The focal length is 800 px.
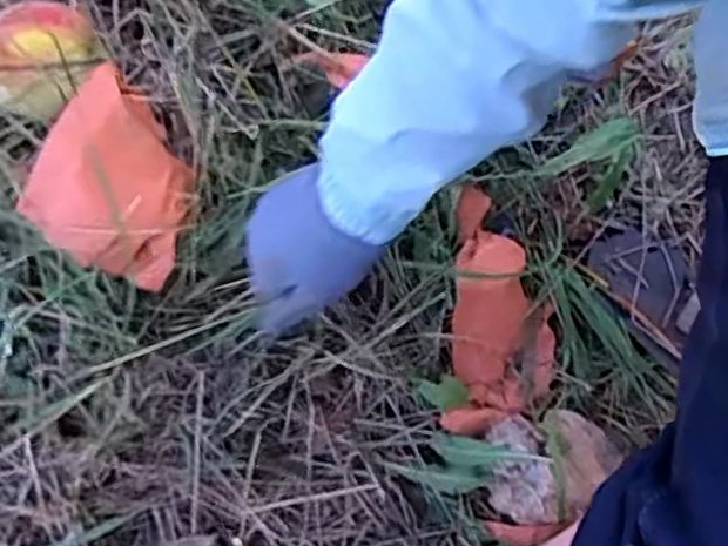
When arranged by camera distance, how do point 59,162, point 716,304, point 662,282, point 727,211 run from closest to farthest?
point 716,304 < point 727,211 < point 59,162 < point 662,282

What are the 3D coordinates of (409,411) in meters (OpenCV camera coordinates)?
(0.035, 0.106, 0.611)

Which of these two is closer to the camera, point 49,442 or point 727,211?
point 727,211

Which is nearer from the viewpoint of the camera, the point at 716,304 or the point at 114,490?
the point at 716,304

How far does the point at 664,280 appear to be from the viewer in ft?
2.092

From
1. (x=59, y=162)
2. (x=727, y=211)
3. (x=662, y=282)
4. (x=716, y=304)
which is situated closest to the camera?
(x=716, y=304)

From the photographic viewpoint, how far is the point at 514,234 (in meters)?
0.628

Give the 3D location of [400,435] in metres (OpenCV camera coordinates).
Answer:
(0.029, 0.123, 0.605)

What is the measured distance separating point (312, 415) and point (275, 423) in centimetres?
2.7

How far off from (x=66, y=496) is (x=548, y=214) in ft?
1.354

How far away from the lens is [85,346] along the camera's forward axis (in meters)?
0.556

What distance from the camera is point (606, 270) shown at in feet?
2.104

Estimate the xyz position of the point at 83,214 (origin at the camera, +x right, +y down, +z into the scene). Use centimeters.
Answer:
(-17.6, -3.7, 55.2)

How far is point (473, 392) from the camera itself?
2.036 feet

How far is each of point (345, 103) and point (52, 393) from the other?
0.928ft

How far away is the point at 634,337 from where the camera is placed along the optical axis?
62.0 centimetres

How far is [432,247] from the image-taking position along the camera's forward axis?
0.626 metres

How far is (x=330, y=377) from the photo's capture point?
2.012 feet

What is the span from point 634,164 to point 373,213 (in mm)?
308

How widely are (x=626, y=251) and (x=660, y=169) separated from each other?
82 mm

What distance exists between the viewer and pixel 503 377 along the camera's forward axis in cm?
62.3

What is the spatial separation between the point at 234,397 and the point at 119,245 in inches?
5.08

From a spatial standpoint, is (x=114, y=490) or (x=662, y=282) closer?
(x=114, y=490)
